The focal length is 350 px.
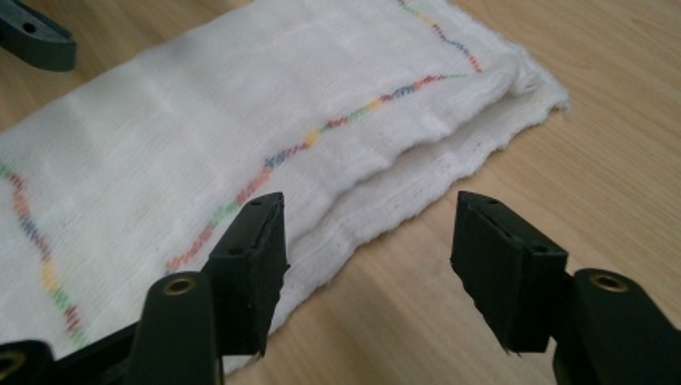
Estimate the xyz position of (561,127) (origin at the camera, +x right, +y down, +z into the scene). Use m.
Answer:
(0.113, -0.033, 0.178)

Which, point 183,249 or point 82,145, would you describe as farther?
point 82,145

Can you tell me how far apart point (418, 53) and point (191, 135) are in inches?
5.12

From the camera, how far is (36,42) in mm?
115

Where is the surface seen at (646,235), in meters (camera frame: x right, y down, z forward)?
(0.134, 0.019, 0.152)

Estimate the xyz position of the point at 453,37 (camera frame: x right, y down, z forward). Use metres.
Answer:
(0.067, -0.092, 0.206)

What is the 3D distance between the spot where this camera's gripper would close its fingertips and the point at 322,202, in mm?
40

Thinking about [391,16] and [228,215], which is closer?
[228,215]

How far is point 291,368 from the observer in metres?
0.123

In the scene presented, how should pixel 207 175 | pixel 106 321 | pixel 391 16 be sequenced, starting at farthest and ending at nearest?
pixel 391 16, pixel 207 175, pixel 106 321

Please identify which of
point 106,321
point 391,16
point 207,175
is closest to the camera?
point 106,321

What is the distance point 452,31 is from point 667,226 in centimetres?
14.7

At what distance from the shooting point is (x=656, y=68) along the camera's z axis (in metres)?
0.201

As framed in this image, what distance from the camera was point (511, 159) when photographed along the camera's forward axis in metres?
0.167

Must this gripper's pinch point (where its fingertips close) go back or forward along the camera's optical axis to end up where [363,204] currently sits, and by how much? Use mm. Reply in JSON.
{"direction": "forward", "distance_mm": 40}

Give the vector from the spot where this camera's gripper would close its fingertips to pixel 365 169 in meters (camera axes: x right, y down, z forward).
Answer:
(0.003, -0.017, 0.045)

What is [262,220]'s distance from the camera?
82 mm

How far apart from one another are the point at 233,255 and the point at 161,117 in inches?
5.21

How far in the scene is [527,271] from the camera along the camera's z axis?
0.067 meters

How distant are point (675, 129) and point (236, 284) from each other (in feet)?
0.753

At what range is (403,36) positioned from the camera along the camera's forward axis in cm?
20.5

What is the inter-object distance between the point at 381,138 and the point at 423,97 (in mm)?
37

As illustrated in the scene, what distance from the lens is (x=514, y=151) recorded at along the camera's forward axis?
170 millimetres

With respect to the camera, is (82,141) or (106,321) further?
(82,141)

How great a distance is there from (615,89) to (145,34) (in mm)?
266

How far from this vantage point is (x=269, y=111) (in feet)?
0.567

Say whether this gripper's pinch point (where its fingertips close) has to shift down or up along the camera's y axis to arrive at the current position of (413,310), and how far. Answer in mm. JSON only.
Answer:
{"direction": "down", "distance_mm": 39}
